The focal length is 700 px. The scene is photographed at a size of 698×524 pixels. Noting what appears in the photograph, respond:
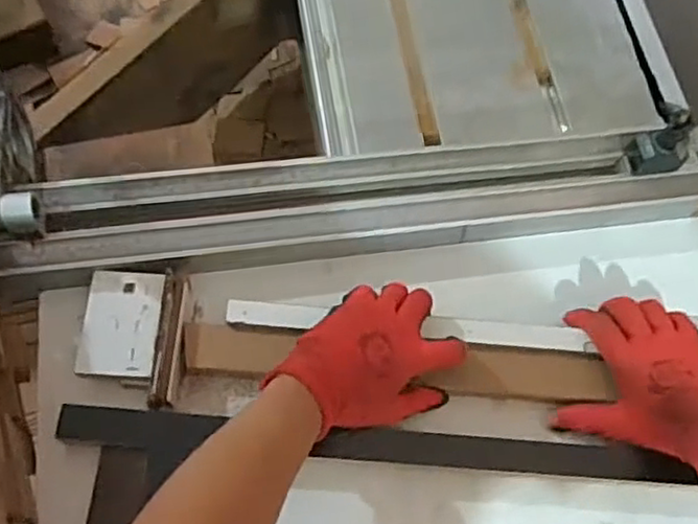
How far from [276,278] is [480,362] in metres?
0.208

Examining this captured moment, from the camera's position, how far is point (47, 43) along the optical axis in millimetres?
1717

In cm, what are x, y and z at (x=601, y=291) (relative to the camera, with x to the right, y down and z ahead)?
(25.0, 2.9, 69.8)

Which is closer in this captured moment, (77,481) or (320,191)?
(77,481)

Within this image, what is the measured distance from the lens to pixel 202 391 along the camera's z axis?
0.624 metres

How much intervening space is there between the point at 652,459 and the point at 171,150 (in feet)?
1.897

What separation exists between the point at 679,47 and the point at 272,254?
1.832 feet

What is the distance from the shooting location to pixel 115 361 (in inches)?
23.60

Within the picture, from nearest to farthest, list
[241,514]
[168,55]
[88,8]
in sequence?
[241,514]
[168,55]
[88,8]

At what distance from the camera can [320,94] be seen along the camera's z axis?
81.9 centimetres

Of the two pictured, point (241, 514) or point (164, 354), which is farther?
point (164, 354)

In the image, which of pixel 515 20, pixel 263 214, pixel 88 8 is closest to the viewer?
pixel 263 214

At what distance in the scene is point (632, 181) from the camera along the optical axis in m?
0.718

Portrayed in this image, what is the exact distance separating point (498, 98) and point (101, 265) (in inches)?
18.72

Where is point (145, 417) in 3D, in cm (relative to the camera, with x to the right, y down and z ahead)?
(-17.2, 13.2, 59.6)

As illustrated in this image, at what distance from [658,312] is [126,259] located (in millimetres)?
487

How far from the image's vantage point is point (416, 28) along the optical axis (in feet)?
2.756

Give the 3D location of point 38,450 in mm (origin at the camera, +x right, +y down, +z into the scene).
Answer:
(-264, 160, 597)

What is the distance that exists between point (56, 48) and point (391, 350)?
4.922ft

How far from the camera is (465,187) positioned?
700 millimetres

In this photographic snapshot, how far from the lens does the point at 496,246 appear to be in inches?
27.53

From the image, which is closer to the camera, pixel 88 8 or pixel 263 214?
pixel 263 214

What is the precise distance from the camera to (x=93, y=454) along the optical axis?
59.2 cm
